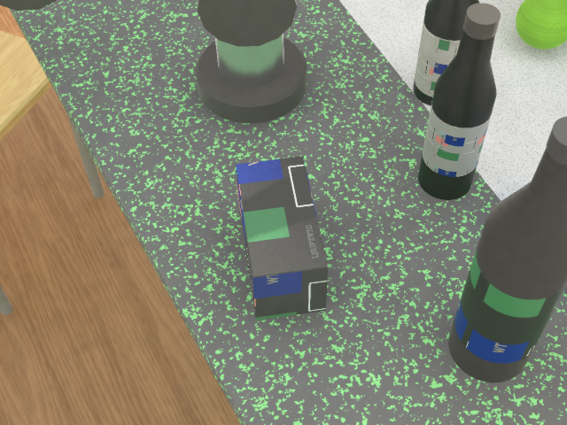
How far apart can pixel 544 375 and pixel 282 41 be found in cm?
46.2

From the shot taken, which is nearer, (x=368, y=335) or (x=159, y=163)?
(x=368, y=335)

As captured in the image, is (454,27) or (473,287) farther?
(454,27)

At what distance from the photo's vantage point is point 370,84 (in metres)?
0.985

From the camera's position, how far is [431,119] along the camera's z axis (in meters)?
0.809

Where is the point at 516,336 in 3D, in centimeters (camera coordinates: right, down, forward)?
(19.7, 10.5, 67.1)

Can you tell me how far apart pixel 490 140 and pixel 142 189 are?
0.404 meters

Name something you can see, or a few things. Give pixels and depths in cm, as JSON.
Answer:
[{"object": "box", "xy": [281, 238], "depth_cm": 74.8}]

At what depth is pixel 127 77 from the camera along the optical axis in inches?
39.29

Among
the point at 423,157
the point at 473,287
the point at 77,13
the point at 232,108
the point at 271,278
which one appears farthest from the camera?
the point at 77,13

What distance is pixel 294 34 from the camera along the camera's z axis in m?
1.044

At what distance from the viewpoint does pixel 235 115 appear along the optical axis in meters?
0.935

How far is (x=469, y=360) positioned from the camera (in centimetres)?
73.0

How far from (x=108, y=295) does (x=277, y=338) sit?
1.172m

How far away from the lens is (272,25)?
0.842 meters

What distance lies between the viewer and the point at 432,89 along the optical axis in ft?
3.084

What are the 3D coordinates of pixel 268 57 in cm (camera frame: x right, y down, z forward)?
(-1.7, -17.7, 90.7)

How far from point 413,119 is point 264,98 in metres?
0.180
